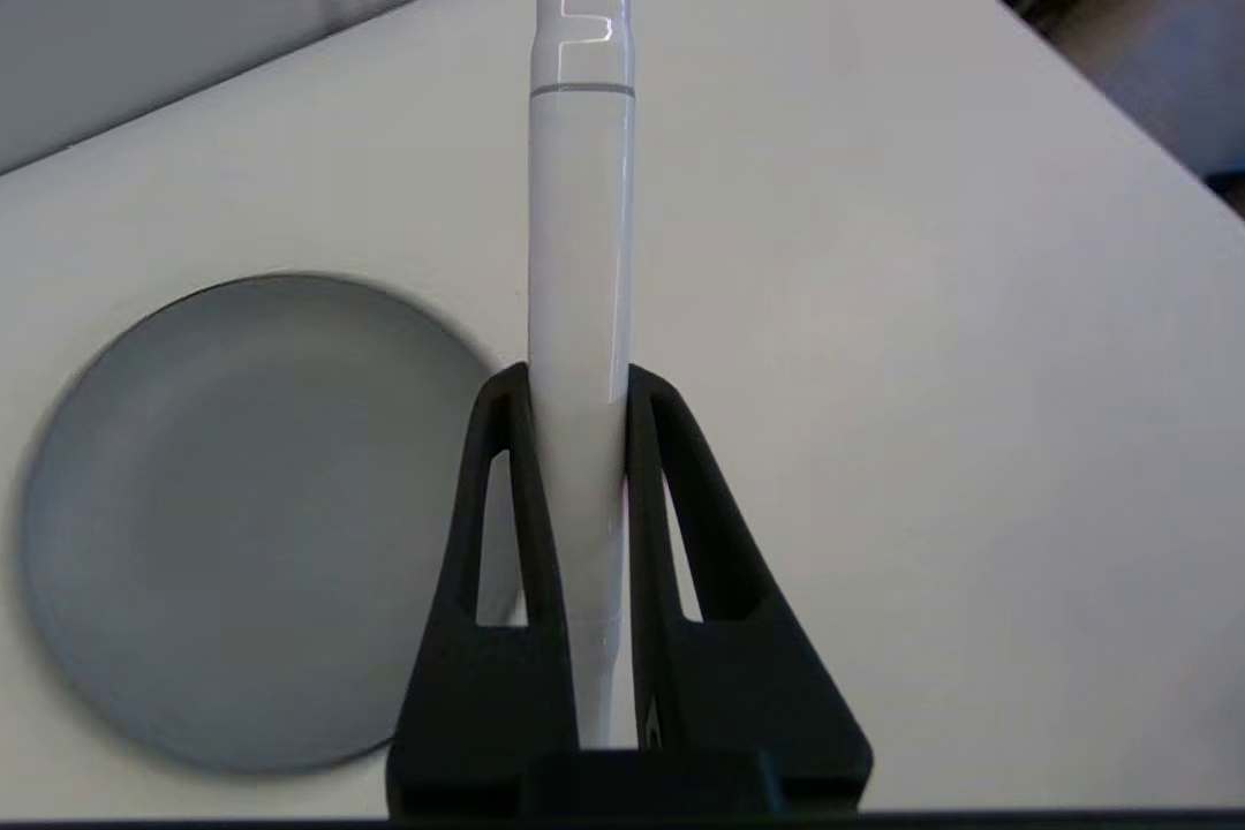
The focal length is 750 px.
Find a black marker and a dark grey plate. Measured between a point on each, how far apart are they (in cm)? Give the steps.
Black marker: pixel (580, 289), depth ≈ 10.9 cm
Dark grey plate: pixel (239, 518), depth ≈ 33.9 cm
Offset across the image ≈ 15.3 cm
Depth offset = 33.9 − 10.9 = 23.0 cm
Straight-line distance = √(offset across the image² + depth offset²) = √(15.3² + 23.0²) = 27.6 cm
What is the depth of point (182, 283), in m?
0.390
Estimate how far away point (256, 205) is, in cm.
41.0
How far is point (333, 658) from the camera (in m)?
0.318
